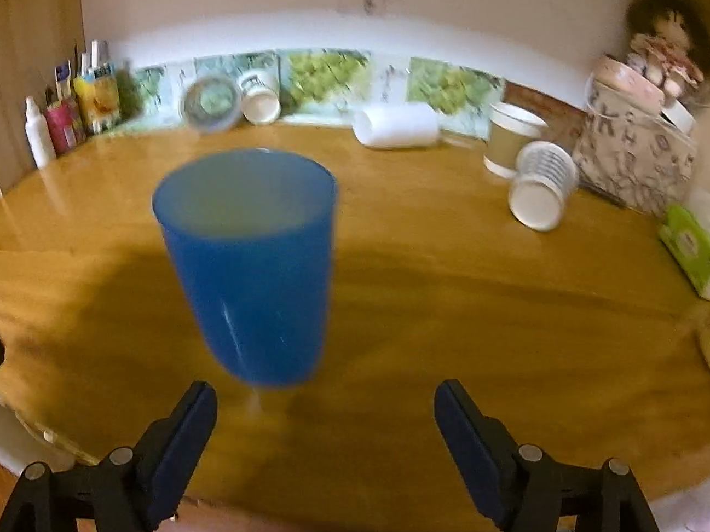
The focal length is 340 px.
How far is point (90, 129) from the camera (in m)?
0.464
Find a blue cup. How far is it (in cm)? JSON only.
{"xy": [247, 220], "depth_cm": 9.8}
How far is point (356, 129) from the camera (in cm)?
37.8
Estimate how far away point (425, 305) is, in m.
0.209
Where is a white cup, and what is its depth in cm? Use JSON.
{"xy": [545, 180], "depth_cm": 24.2}
